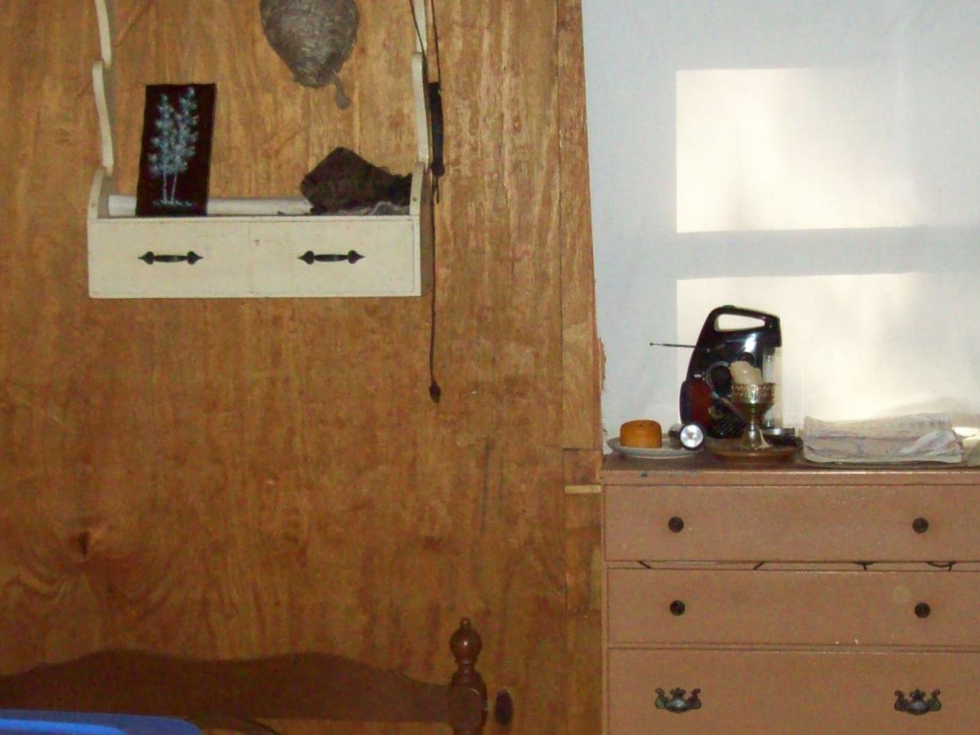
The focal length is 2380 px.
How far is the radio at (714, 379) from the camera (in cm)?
441.8
